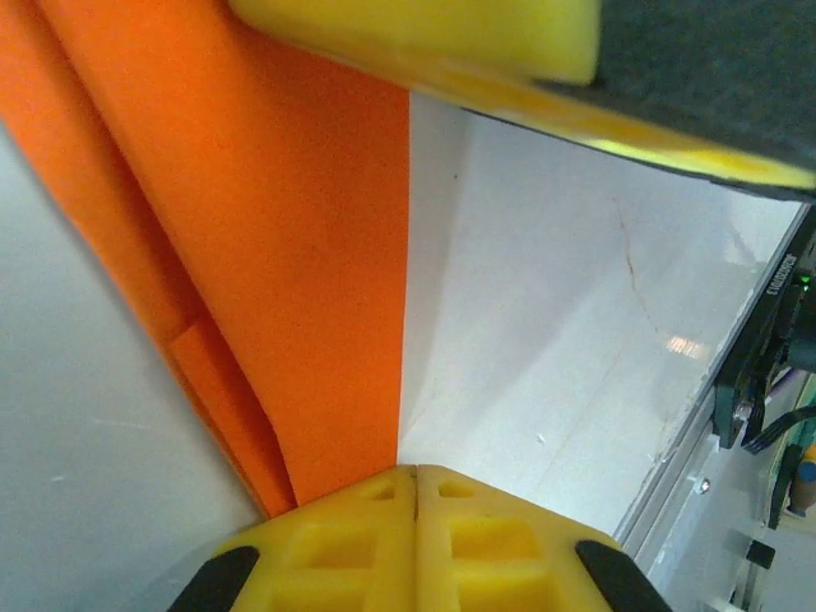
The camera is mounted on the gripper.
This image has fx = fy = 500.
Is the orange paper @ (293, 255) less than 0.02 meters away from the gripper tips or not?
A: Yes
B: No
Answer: B
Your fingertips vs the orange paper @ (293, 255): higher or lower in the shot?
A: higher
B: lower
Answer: B
